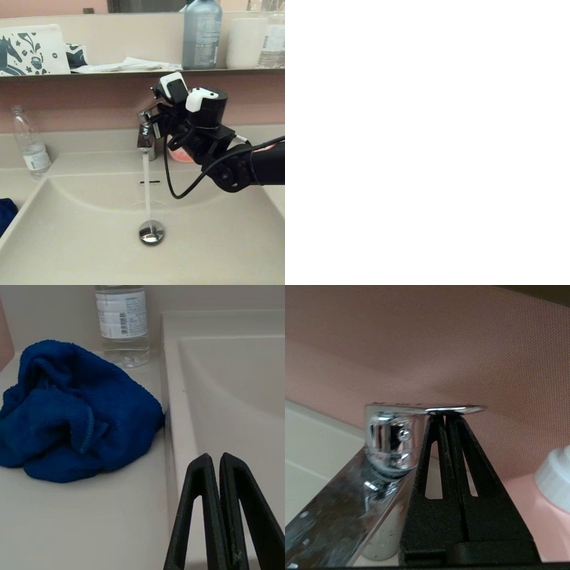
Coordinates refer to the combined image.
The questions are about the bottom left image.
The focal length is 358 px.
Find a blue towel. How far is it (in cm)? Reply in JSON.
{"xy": [74, 413], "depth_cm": 25.9}
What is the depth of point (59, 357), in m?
0.297
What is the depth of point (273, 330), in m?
0.460
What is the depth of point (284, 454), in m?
0.435
